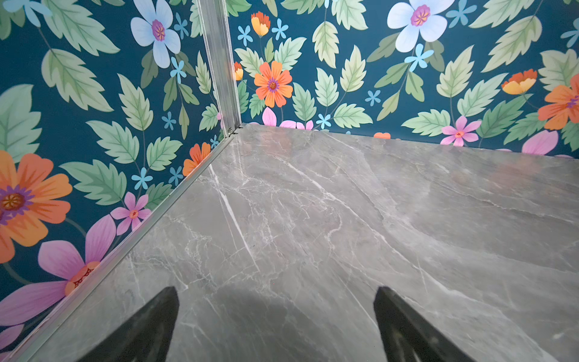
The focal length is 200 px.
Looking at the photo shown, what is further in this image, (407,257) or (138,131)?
(138,131)

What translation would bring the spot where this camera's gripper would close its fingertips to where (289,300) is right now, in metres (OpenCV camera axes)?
(0.011, 0.047, 0.088)

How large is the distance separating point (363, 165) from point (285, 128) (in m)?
0.186

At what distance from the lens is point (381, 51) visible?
0.353m

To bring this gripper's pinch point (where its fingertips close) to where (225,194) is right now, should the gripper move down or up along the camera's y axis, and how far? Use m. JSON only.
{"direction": "up", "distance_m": 0.036}

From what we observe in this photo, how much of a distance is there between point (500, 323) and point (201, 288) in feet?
0.834

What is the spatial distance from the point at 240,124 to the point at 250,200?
11.40 inches

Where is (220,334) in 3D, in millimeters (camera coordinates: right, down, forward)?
(-47, 115, 164)

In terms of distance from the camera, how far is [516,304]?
17.2 cm

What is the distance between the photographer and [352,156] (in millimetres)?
351

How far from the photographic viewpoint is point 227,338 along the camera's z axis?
16.1 cm

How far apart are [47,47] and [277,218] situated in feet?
0.940

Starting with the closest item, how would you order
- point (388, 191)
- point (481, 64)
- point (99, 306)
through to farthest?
point (99, 306)
point (388, 191)
point (481, 64)

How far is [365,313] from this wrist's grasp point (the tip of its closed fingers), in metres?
0.120

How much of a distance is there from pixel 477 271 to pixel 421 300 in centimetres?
7.0

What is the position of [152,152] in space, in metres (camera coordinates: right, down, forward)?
(-0.204, -0.047, 0.328)

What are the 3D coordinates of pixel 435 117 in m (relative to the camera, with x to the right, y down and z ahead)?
(0.299, -0.117, 0.383)

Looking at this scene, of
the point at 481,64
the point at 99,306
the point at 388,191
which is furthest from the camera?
the point at 481,64

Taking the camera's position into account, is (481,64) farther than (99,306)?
Yes

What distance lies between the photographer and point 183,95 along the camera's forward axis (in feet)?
1.222

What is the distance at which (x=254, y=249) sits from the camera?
0.221 m

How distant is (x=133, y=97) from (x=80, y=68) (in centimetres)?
6.3

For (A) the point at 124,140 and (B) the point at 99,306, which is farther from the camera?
(A) the point at 124,140

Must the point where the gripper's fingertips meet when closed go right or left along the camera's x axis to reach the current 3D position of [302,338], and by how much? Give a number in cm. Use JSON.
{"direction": "right", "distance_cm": 2.0}

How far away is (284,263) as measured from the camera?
0.207 metres

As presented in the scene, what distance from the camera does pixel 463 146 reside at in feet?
1.294

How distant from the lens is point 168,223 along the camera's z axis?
0.253 m
